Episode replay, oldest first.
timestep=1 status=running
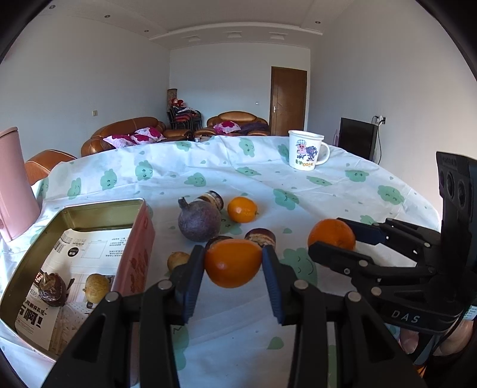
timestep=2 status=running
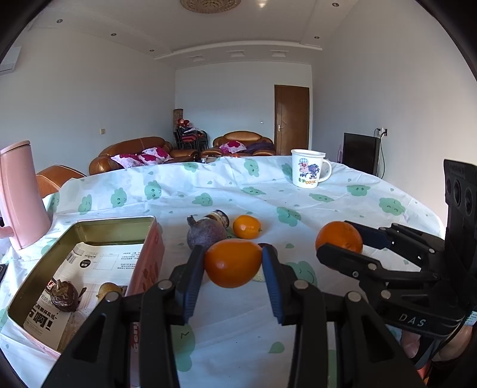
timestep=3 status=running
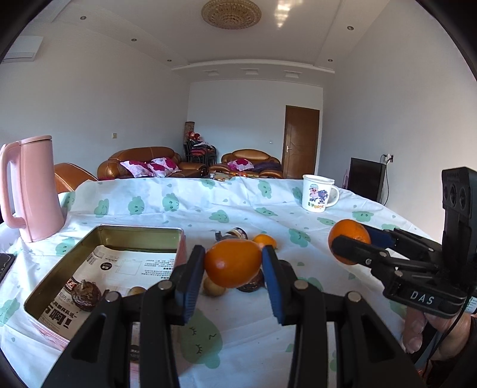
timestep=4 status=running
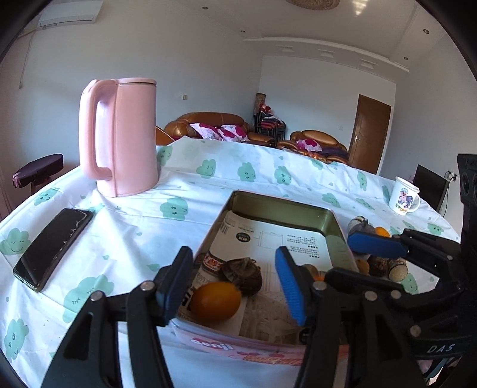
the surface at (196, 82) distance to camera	2556 mm
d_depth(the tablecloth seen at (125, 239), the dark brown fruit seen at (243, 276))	40 mm
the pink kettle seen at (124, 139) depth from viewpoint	256 mm
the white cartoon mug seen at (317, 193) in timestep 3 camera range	476 mm
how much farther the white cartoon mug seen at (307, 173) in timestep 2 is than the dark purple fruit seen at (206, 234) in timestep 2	249 mm
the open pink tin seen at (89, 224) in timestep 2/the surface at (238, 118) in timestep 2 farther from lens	the surface at (238, 118) in timestep 2
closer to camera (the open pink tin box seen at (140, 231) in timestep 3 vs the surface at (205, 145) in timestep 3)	the open pink tin box seen at (140, 231) in timestep 3
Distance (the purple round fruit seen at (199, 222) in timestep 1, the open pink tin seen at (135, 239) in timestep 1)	68 mm
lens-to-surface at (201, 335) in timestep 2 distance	122 mm
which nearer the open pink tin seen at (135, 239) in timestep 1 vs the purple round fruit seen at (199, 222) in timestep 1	the open pink tin
